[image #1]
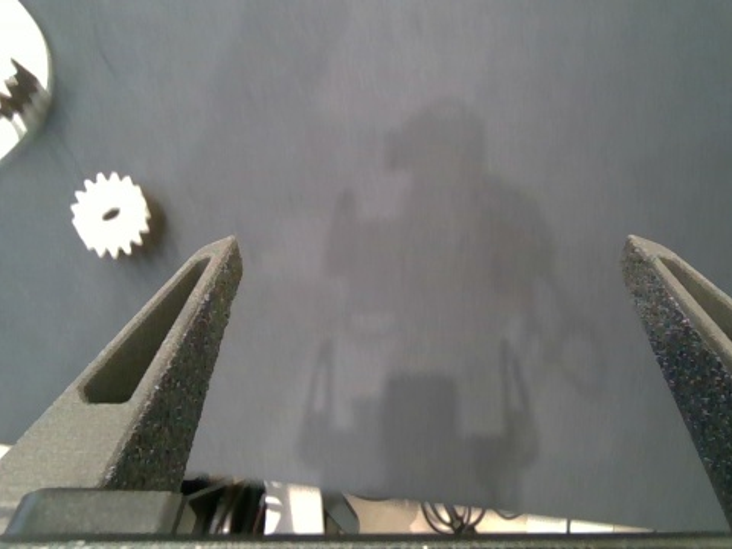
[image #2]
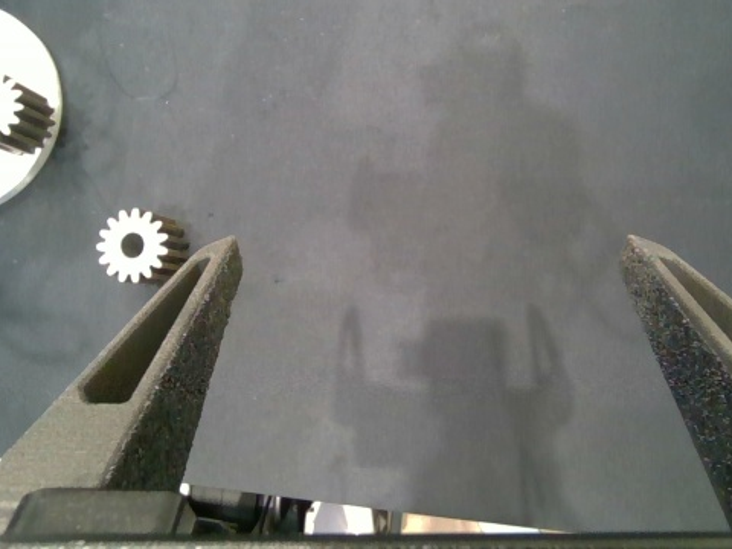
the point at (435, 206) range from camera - 284 millimetres
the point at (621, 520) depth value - 258 millimetres
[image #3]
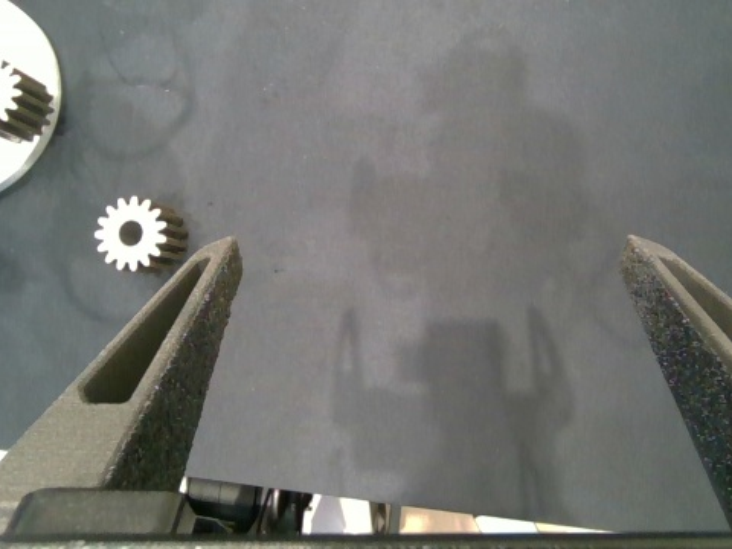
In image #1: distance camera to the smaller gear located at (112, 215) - 286 millimetres
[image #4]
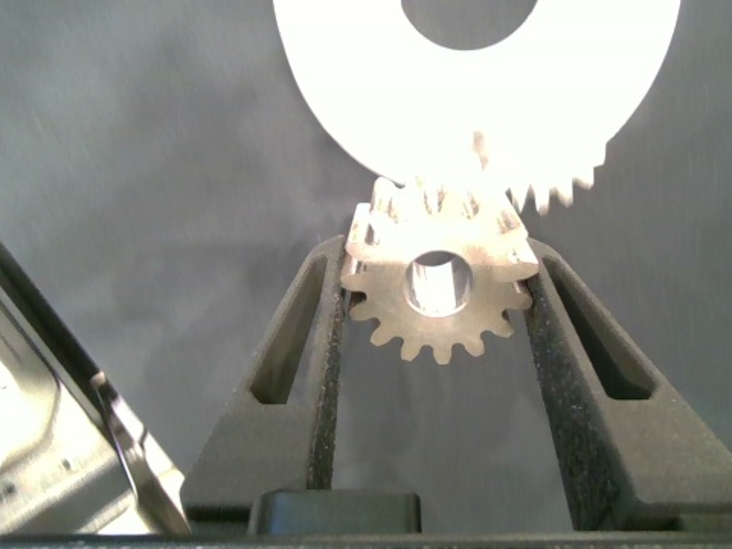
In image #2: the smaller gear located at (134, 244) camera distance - 289 millimetres
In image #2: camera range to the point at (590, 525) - 260 millimetres
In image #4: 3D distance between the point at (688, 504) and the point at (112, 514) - 332 millimetres
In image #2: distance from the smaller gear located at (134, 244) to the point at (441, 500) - 226 millimetres
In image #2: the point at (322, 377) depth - 286 millimetres
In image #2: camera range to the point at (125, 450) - 72 millimetres
